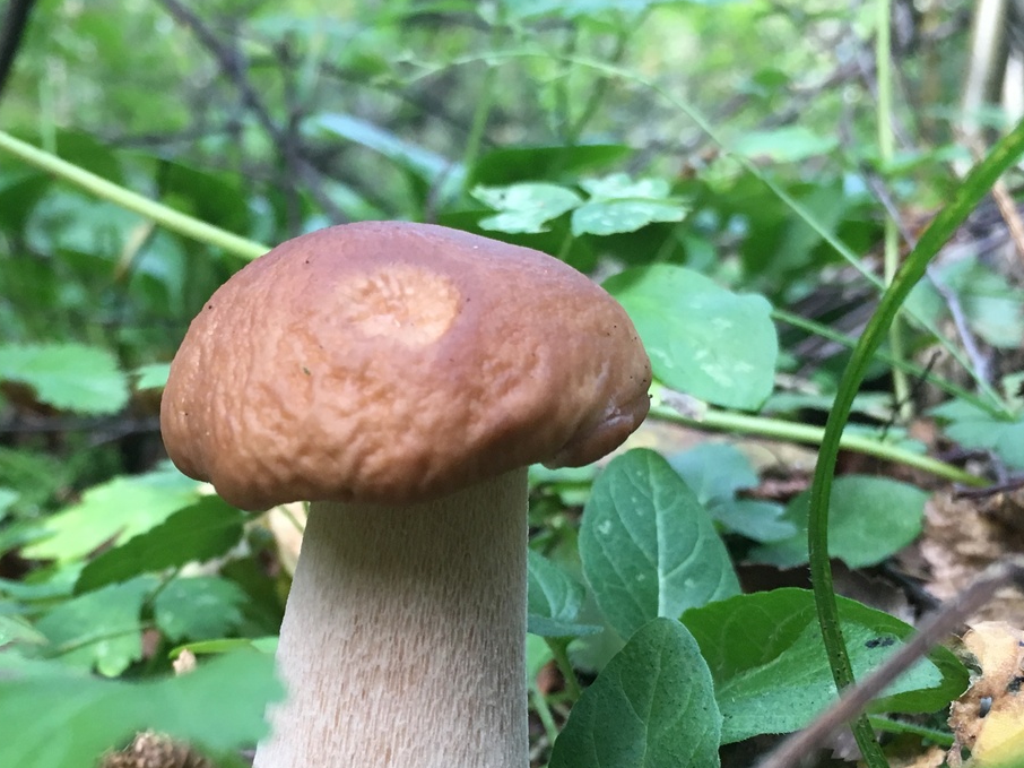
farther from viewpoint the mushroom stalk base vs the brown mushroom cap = mushroom stalk base
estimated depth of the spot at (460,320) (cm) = 19
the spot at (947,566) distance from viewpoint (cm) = 33
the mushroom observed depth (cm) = 23
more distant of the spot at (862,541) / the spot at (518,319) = spot at (862,541)
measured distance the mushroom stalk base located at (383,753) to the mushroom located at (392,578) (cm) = 3
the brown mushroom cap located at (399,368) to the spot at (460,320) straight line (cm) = 1
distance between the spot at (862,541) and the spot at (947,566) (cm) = 3
